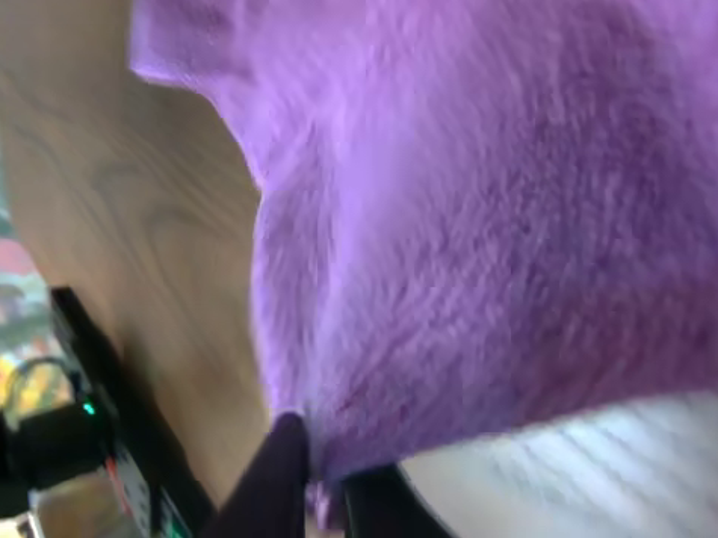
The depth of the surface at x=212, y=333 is 27.3cm.
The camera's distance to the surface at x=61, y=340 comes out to 48.1cm.
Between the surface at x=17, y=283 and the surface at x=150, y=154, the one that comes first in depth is the surface at x=150, y=154.
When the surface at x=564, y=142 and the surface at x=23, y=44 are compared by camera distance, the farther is the surface at x=23, y=44.
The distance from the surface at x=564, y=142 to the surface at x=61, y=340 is 52.1cm.
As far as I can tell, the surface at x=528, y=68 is 11.8cm from the camera.
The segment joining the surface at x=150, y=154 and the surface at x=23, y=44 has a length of 31.7cm.
